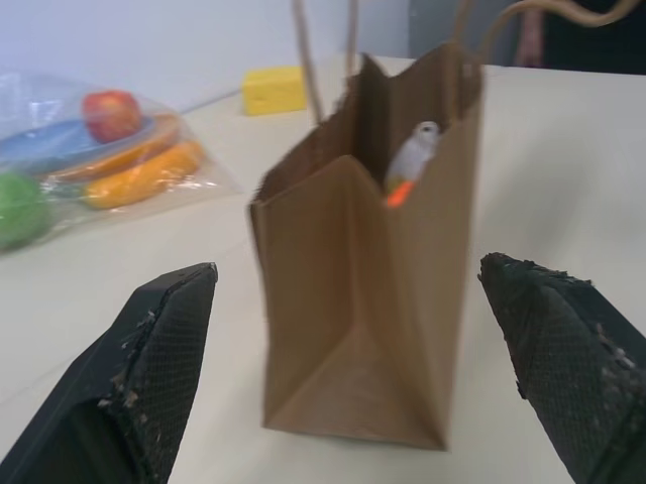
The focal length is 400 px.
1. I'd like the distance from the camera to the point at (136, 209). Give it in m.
0.437 metres.
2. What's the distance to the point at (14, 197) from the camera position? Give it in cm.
39.5 centimetres.
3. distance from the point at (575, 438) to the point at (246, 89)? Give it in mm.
657 millimetres.
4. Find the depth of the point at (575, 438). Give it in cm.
6.8 centimetres.
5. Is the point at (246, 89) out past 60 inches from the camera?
No.
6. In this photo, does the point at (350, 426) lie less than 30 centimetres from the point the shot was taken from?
Yes.
